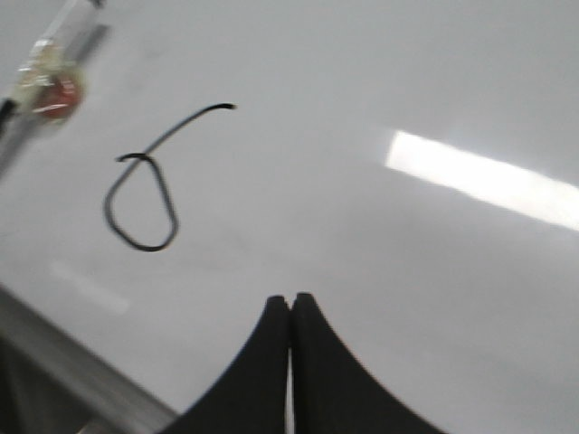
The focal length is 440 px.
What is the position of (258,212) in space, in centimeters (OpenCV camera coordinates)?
(-1.8, 0.3, 23.4)

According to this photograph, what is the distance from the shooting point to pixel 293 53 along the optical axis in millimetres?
259

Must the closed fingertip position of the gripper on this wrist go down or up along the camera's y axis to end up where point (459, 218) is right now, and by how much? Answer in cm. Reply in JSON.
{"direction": "up", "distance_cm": 2.7}

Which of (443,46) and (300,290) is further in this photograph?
(443,46)

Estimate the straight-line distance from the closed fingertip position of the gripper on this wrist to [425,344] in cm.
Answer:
10.8

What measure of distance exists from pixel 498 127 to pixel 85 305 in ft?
0.757

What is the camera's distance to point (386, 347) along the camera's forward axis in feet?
0.671

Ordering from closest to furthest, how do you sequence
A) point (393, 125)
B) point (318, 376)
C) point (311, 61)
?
point (318, 376), point (393, 125), point (311, 61)

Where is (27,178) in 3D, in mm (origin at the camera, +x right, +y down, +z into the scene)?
(-157, -17, 264)

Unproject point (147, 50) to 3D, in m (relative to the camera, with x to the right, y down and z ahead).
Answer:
(-0.091, -0.098, 0.279)

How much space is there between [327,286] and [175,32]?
0.605ft

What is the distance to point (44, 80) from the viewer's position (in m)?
0.280

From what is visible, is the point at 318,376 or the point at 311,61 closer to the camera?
the point at 318,376

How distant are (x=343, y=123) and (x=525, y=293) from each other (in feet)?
0.398

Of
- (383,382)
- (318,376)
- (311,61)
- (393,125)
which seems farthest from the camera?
(311,61)

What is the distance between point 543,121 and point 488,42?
0.053m

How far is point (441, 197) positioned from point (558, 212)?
0.173 ft

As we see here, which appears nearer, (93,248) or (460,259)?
(460,259)

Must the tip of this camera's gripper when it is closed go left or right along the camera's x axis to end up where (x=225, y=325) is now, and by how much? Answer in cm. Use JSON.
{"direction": "left", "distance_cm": 3.4}

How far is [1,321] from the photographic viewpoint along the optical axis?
0.228 m

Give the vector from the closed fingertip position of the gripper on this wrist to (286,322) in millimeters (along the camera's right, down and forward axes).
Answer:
(-2, -7, -21)

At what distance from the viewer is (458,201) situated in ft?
0.718

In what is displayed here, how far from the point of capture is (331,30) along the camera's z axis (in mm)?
259

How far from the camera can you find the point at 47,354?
22.2 cm

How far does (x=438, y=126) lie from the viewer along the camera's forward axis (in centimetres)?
23.1

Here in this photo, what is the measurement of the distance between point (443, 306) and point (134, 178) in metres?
0.178

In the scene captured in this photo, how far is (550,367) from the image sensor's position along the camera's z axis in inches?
7.54
